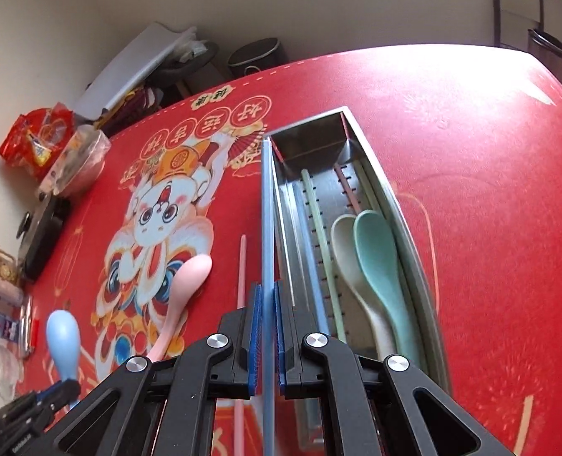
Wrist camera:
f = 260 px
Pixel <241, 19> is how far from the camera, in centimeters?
83.7 cm
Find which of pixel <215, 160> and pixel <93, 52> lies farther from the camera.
pixel <93, 52>
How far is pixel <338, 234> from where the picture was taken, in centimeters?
19.6 cm
